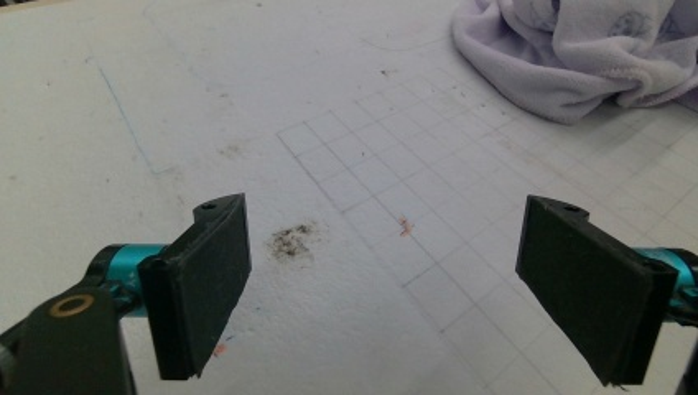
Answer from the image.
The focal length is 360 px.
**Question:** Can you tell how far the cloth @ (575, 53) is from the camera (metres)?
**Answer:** 0.218 metres

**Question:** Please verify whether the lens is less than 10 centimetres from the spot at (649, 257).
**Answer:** yep

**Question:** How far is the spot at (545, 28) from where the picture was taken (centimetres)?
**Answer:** 24.4 centimetres

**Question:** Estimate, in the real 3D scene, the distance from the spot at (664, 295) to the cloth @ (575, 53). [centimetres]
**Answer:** 20.7 centimetres

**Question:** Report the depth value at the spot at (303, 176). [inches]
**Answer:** 7.6 inches

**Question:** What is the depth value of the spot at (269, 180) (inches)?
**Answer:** 7.5 inches

